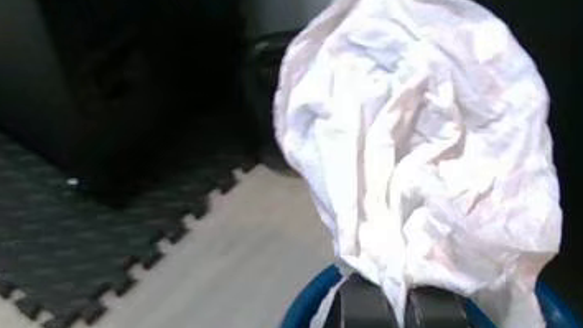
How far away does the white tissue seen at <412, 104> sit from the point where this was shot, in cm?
Around 12.3cm.
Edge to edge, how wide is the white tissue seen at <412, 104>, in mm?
55mm wide.
